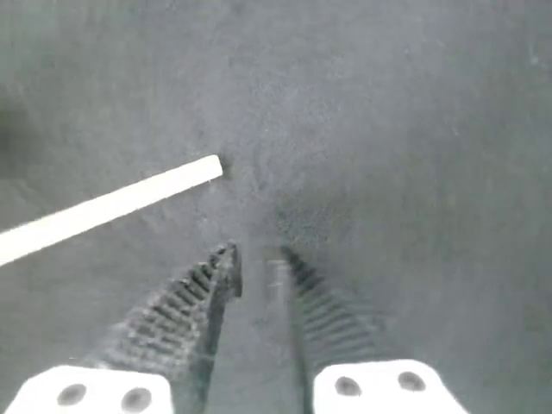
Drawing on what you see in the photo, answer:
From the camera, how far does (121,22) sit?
13.4cm

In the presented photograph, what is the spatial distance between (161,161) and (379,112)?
78 mm

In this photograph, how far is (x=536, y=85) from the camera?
0.13m

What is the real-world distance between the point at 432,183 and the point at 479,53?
45 mm

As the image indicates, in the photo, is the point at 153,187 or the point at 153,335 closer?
the point at 153,335

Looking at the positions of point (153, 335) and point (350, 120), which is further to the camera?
point (350, 120)

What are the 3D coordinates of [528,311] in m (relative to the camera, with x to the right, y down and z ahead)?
(0.094, 0.040, 0.143)

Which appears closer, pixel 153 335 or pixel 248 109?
pixel 153 335

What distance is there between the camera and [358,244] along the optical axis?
14.1cm

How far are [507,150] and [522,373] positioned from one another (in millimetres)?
83

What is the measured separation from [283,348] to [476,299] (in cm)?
7.3

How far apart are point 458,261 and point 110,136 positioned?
13.2cm

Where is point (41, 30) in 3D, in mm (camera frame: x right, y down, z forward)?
(-79, -59, 136)

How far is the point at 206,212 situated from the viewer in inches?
5.58

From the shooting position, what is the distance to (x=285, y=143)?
137 mm

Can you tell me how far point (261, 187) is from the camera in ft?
0.46

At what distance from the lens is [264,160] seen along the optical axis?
0.454 feet

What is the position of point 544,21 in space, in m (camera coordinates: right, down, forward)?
(0.091, -0.060, 0.129)

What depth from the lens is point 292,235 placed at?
141 mm

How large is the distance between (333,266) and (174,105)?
8.1 cm

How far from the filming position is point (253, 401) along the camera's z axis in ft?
0.49
